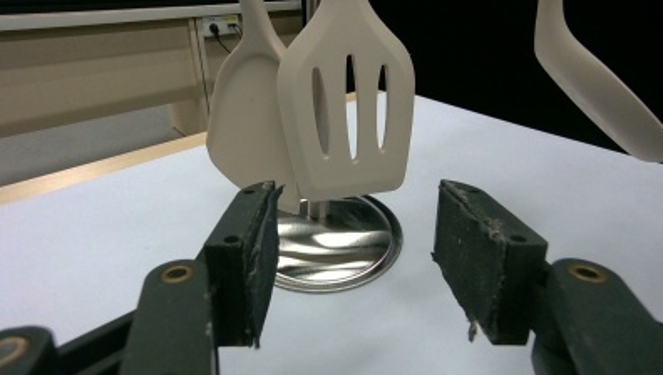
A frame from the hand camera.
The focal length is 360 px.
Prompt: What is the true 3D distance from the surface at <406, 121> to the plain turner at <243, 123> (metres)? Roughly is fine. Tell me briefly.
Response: About 0.10 meters.

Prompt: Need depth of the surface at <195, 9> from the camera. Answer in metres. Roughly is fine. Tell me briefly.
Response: It's roughly 1.20 meters from the lens.

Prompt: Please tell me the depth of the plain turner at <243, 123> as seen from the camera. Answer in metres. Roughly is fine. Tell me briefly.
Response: That's 0.22 meters.

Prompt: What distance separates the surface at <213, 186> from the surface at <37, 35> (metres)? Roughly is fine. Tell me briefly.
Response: Straight line: 1.14 meters.

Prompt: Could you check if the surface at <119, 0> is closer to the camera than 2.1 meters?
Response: Yep.

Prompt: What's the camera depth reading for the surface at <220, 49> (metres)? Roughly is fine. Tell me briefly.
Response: The camera is 1.44 meters from the surface at <220, 49>.

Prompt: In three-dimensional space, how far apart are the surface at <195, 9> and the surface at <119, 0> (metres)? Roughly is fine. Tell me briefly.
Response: approx 0.38 meters

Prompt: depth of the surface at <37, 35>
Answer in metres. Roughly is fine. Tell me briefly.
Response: Its depth is about 1.08 meters.

